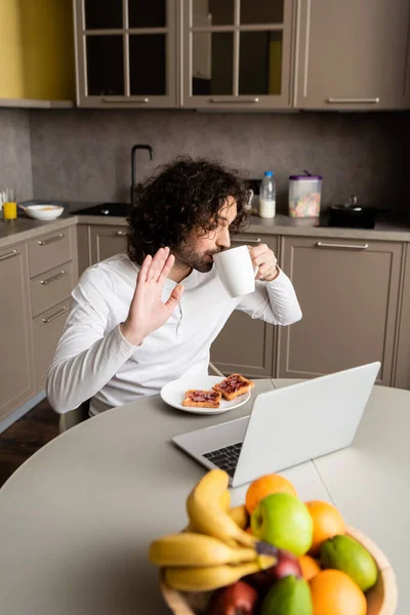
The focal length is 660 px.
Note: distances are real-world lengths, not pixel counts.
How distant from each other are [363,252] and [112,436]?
2177mm

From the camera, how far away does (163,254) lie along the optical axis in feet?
4.40

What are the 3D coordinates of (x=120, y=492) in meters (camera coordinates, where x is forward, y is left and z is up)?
(1.07, 0.14, -0.30)

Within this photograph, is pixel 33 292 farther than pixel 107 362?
Yes

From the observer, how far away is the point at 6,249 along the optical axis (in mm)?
2852

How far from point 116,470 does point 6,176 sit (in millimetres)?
3059

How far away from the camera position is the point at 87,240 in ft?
11.6

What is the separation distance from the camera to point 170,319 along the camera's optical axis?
171 centimetres

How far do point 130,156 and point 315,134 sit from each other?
1.09 meters

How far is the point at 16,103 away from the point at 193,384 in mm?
2344

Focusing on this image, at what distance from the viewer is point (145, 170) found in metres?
3.97

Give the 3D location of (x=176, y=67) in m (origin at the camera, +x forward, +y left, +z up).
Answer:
(3.39, 0.14, 1.23)

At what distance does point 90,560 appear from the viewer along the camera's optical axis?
91 centimetres

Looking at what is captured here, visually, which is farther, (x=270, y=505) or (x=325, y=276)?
(x=325, y=276)

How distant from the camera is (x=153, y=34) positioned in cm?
340

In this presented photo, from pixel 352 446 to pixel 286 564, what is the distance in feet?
2.05

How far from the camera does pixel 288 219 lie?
3.45 metres

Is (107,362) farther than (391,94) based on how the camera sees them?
No

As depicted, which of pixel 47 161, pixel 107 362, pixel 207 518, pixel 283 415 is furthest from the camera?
pixel 47 161

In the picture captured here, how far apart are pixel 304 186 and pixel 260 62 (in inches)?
26.3

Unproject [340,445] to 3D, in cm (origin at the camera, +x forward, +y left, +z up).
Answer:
(122, -25, -25)

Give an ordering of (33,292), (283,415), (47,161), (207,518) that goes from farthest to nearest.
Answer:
(47,161) > (33,292) > (283,415) > (207,518)

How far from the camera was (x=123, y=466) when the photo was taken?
1.15m
